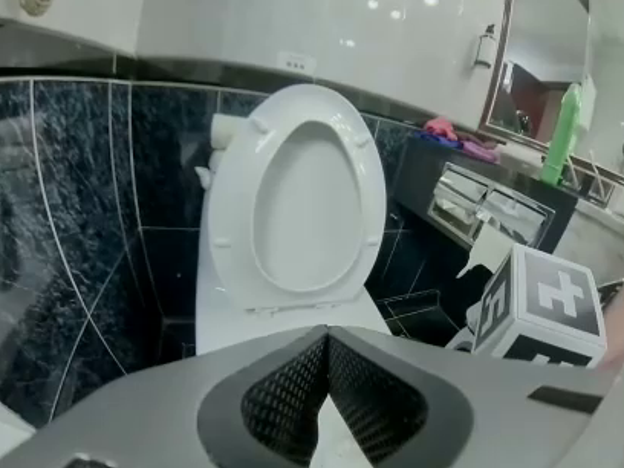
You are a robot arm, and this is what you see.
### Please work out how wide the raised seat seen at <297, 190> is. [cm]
About 33.7 centimetres.

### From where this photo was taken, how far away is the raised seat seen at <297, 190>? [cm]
About 45.5 centimetres.

